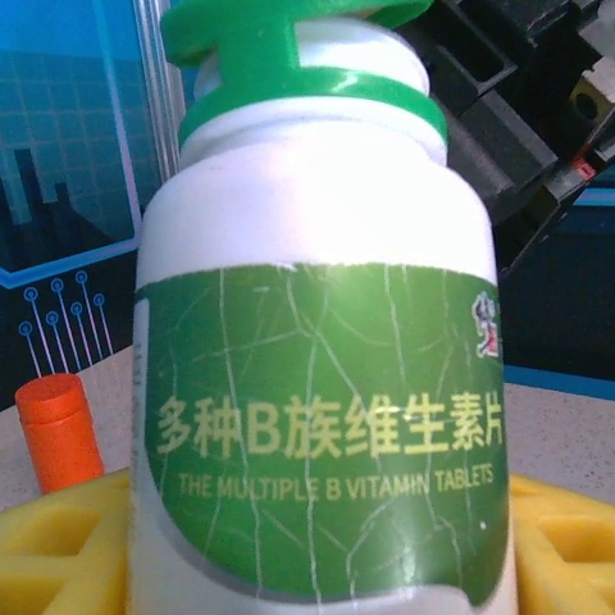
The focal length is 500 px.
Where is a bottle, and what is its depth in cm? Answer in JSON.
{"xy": [322, 467], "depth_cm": 4.7}
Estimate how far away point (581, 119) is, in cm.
10.5
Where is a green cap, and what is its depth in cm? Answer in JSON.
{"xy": [250, 32], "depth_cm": 6.0}
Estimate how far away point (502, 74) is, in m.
0.098
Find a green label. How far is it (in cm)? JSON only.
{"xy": [324, 426], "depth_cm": 4.8}
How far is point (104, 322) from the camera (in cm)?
71.4
